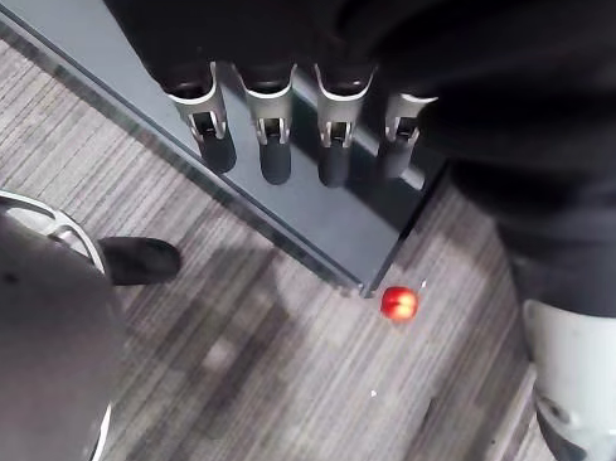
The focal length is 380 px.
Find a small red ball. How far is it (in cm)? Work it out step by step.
Position in the image: (398, 302)
Edge pixels: (380, 301), (418, 306)
Apparent span = √((418 − 380)² + (306 − 301)²) = 38 px
Physical span ≈ 6.1 cm
Depth = focal length × physical span ÷ apparent span = 380 × 6.1 ÷ 38 = 61.0 cm
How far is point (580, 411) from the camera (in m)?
0.116
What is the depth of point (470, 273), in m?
0.738
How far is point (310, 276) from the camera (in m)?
0.628
